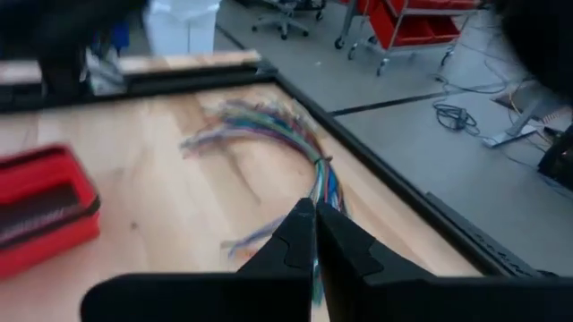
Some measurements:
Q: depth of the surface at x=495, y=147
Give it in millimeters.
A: 2107mm.
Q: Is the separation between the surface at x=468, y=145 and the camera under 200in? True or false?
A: True.
